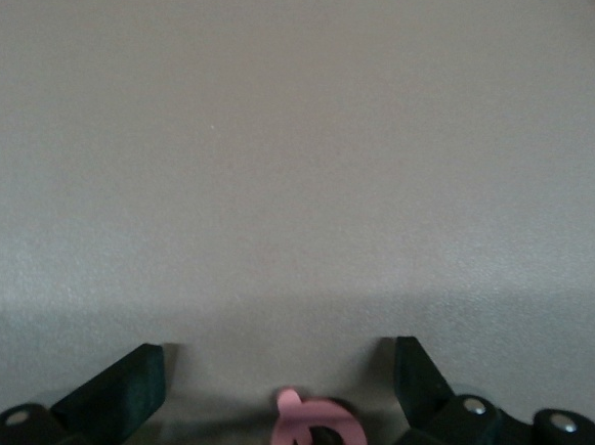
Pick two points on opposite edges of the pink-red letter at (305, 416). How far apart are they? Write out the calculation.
Actual size ≈ 2.6 cm
Opposite edges: (278, 416), (354, 416)
Size in pixels = 354 - 278 = 76 px
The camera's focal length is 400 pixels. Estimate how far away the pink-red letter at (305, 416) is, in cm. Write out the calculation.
Depth = focal length · actual size / size in pixels = 400 · 2.6 / 76 = 13.7 cm
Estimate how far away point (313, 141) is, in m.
0.16
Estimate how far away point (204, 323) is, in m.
0.14
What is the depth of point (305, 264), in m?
0.15
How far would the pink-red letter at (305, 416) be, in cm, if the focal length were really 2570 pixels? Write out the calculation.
Depth = focal length · actual size / size in pixels = 2570 · 2.6 / 76 = 87.9 cm
